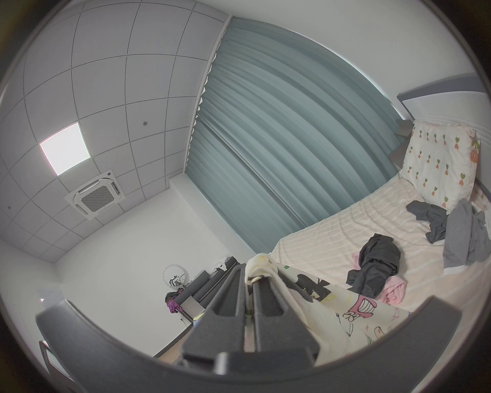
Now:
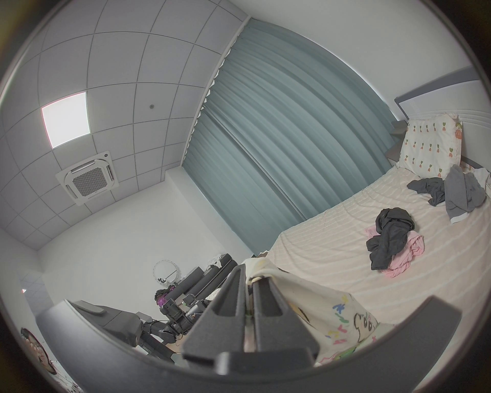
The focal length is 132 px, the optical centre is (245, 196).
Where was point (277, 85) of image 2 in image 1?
[266, 88]
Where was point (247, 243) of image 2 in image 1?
[251, 246]
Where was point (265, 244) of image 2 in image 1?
[268, 247]
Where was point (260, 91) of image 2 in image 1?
[249, 96]
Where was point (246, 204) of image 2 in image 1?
[247, 209]
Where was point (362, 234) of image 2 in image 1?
[348, 259]
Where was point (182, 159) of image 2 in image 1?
[185, 166]
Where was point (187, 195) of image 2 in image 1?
[191, 201]
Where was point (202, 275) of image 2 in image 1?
[208, 278]
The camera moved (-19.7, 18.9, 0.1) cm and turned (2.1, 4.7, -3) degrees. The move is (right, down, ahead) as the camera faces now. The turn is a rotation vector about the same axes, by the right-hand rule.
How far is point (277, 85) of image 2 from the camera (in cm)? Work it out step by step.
Match in image 1: (266, 88)
Lens distortion: too large to triangulate
Depth by eye ≈ 129.7 cm
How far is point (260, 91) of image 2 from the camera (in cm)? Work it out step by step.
Match in image 1: (249, 96)
Lens distortion: too large to triangulate
Depth by eye ≈ 144.3 cm
